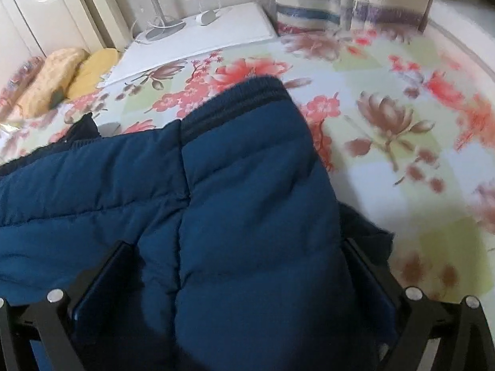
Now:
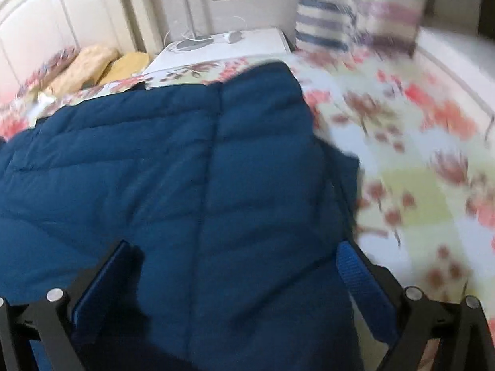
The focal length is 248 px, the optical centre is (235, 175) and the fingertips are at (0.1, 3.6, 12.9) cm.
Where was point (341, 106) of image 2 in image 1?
[356, 121]
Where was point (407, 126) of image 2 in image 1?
[442, 144]
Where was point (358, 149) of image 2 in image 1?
[388, 199]
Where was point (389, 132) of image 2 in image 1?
[422, 160]
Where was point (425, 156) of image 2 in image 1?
[468, 195]
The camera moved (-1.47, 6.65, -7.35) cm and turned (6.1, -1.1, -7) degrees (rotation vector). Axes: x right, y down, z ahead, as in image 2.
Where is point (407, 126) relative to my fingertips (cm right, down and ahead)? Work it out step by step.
Match in image 1: (442, 144)
Lens distortion: too large to triangulate
Depth ≈ 22.1 cm
Right of the camera ≈ 19.0 cm
Down from the camera ≈ -5.5 cm
Offset = (right, down, depth) - fingertips = (19.0, -5.5, 22.1) - (0.1, 3.6, 12.9) = (18.9, -9.1, 9.2) cm
Between the fingers? no
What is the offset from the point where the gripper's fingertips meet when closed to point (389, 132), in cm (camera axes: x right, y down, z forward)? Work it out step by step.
Match in image 1: (422, 160)
Lens distortion: too large to triangulate
Depth ≈ 21.9 cm
Right of the camera ≈ 16.0 cm
Down from the camera ≈ -4.5 cm
Offset = (right, down, depth) - fingertips = (16.0, -4.5, 21.9) - (0.1, 3.6, 12.9) = (15.9, -8.1, 9.0) cm
Between the fingers? no
